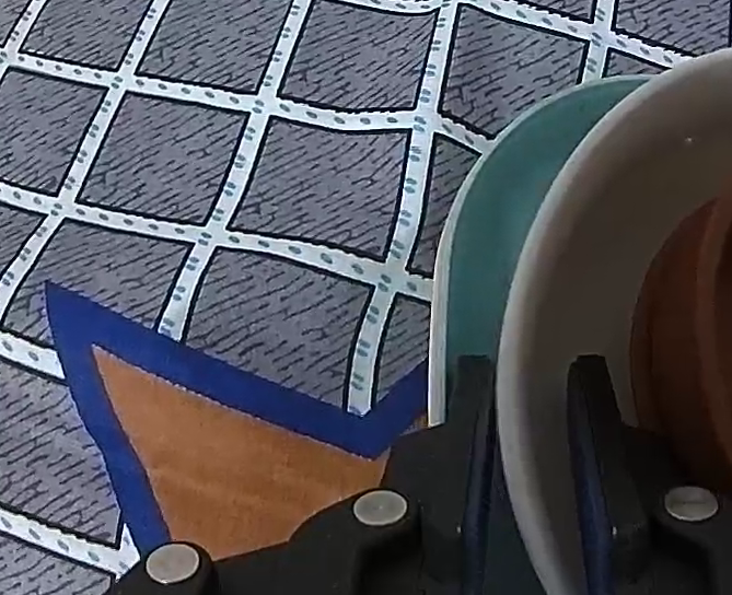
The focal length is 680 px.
The real-world distance between the point at (641,365) and the point at (362,526) is approximately 0.048 metres.
The distance from the camera to the point at (270,189) exceeds that to the point at (641,365) by 0.059 metres.
Between the point at (362,526) and the point at (96,186), the one lying at greater depth is the point at (96,186).
As the crow flies, the point at (96,186) to the point at (576,347) is 0.118 metres.
Along the camera's viewing axis, the point at (576,347) is 0.111 metres out.
As the crow flies, the point at (336,88) to the point at (270,189) is 0.032 metres.
